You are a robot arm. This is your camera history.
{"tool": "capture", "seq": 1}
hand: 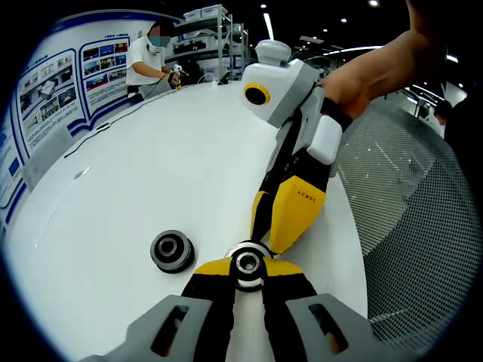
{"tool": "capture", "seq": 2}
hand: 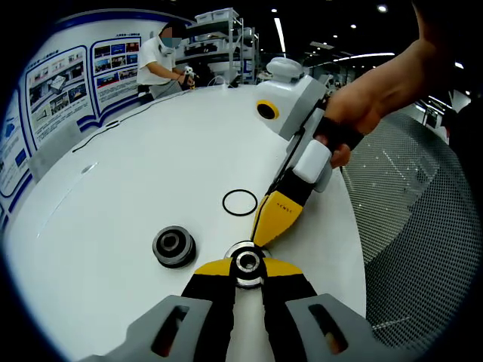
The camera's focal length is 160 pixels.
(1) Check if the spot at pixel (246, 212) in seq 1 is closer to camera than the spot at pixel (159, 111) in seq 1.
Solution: yes
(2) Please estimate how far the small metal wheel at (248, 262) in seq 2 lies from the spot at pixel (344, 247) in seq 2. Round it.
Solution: approx 11 cm
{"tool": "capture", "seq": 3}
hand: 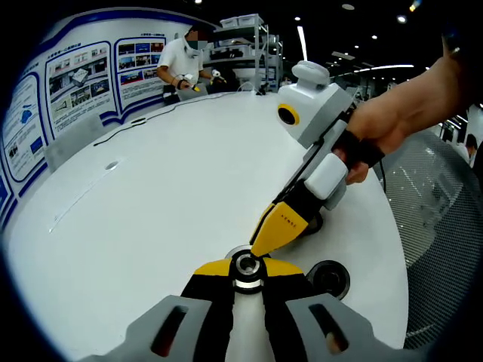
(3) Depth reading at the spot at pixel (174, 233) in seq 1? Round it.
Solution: I'd say 14 cm.
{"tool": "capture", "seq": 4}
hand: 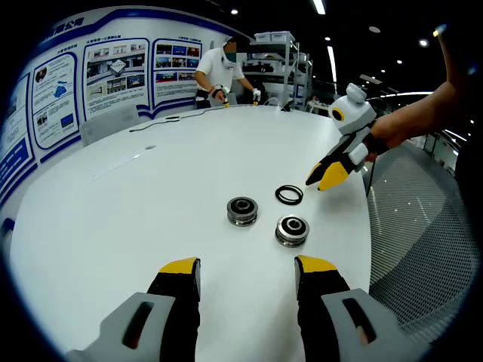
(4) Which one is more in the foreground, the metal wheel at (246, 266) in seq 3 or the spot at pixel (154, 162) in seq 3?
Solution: That's the metal wheel at (246, 266) in seq 3.
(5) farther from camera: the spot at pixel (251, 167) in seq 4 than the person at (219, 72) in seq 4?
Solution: no
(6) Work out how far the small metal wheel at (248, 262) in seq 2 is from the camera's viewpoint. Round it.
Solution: The small metal wheel at (248, 262) in seq 2 sits about 13 cm away.
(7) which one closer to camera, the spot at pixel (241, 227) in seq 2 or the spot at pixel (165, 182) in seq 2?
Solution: The spot at pixel (241, 227) in seq 2 is nearer.
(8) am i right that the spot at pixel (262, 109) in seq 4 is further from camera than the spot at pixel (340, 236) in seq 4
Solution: yes
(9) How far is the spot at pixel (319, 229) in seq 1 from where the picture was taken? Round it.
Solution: The depth is 16 cm.
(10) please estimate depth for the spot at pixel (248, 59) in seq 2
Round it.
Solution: It's 259 cm away.
